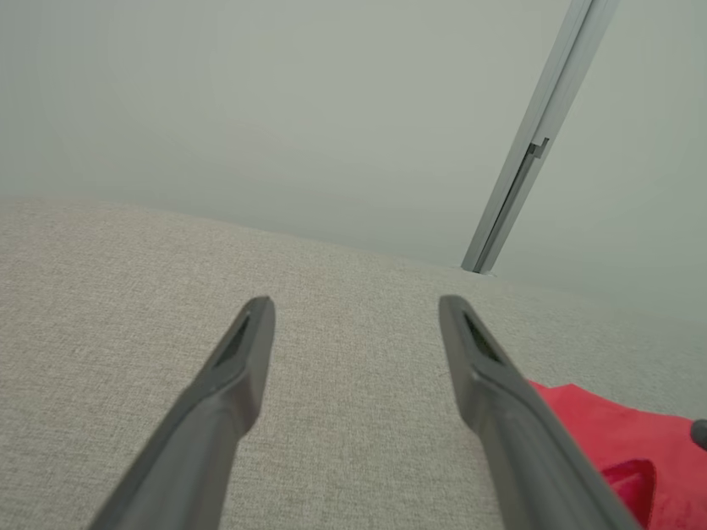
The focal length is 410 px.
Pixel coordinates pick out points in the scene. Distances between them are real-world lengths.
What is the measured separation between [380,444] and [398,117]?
1.853 feet

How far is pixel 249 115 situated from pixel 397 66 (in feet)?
0.798

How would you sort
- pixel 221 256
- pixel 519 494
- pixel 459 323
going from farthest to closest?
pixel 221 256, pixel 459 323, pixel 519 494

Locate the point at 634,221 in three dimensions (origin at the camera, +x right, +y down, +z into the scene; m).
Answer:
(0.535, -0.082, 0.765)

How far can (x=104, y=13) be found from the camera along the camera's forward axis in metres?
0.590

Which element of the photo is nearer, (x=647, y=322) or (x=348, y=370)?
(x=348, y=370)

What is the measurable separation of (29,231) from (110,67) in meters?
0.392

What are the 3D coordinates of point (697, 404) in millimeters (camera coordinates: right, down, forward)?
(287, 117, 324)

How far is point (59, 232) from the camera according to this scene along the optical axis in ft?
1.157

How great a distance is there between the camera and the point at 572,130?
2.271ft

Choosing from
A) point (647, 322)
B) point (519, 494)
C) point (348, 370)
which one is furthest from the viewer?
point (647, 322)

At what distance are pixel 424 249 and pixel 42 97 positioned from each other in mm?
670

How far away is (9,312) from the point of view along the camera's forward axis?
0.252m

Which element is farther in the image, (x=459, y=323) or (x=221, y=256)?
(x=221, y=256)

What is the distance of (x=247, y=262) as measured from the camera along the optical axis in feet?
1.211

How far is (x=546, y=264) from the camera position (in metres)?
0.810

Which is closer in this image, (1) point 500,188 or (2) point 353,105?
(2) point 353,105

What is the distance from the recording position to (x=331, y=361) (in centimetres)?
27.1

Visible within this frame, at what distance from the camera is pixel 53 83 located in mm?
631

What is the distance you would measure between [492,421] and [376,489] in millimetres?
154

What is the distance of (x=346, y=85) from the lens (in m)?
0.648

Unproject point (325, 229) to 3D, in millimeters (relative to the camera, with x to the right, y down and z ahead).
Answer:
(-50, -64, 760)

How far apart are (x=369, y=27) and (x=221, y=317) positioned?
516 millimetres
